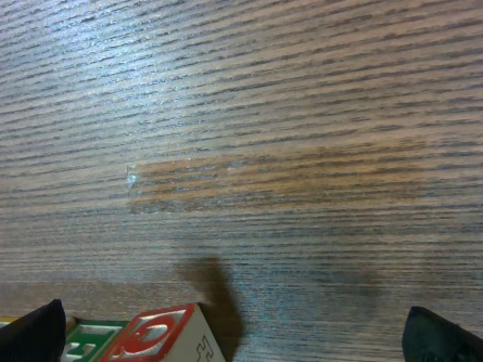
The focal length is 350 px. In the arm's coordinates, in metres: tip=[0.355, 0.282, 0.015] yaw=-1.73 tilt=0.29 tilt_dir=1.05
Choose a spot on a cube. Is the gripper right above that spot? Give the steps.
Cube: at (164, 357)
Where the gripper would land: (254, 275)
Gap right in the picture ≈ -0.022 m
Gap up in the picture ≈ -0.017 m
Picture right, in the arm's axes = (cos(yaw), sin(yaw)) = (cos(-1.73), sin(-1.73)) = (-0.159, -0.987)
Picture up, in the arm's axes = (-sin(yaw), cos(yaw)) = (0.987, -0.159)
Move = gap right × picture right + gap up × picture up = -0.022 × (-0.159, -0.987) + (-0.017) × (0.987, -0.159) = (-0.013, 0.024) m
New position = tip + move = (0.355, 0.282) + (-0.013, 0.024) = (0.342, 0.306) m
Length of the move = √((-0.013)² + 0.024²) = 0.027 m
Lined up (within 0.02 m)? 0.027 ≥ 0.02, so no
